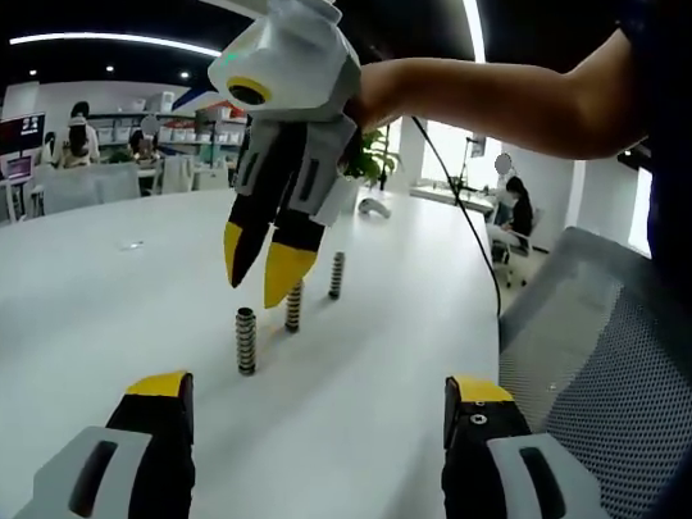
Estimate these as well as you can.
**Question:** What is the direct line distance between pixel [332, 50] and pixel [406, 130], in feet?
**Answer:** 17.8

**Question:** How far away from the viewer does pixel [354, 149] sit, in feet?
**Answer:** 0.5

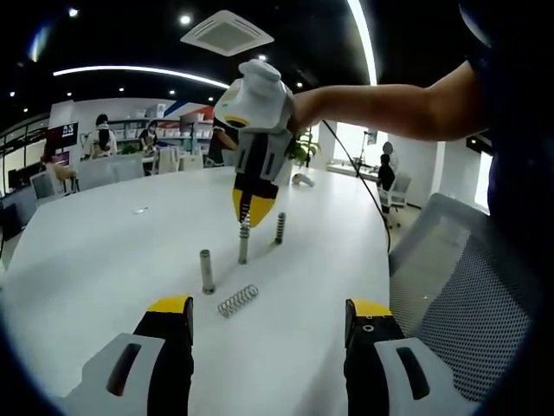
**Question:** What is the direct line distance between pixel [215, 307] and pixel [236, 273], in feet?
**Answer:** 0.2

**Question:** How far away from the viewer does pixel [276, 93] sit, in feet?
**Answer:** 0.5

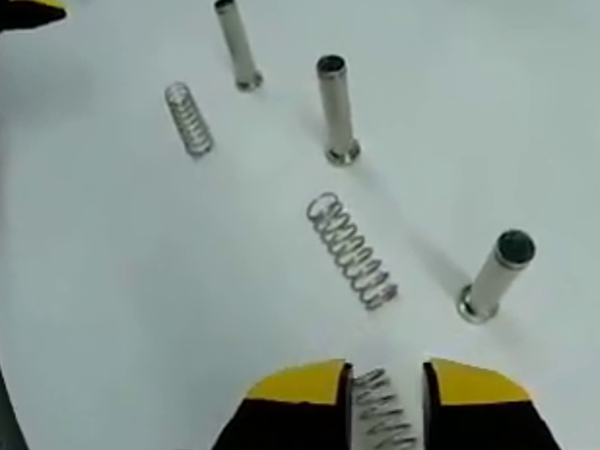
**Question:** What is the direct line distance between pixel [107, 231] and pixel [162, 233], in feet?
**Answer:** 0.1

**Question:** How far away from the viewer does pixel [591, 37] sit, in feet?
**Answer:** 0.7

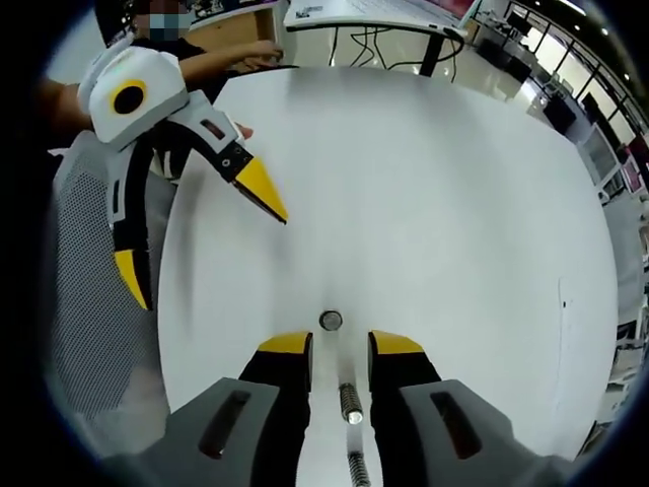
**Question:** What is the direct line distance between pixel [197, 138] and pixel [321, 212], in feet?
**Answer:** 0.5

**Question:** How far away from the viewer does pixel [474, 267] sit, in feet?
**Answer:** 0.7

